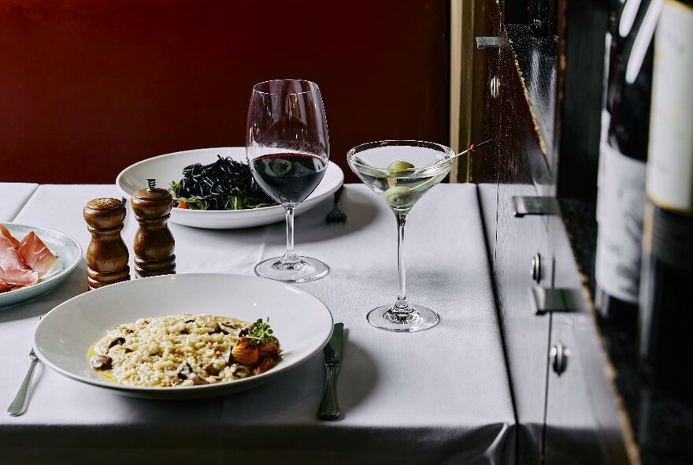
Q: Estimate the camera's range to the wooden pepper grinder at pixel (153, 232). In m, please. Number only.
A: 1.48
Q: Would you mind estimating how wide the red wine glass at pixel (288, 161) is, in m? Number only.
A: 0.09
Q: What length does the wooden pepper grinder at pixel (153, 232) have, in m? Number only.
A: 0.10
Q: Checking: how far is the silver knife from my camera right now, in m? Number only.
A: 1.26
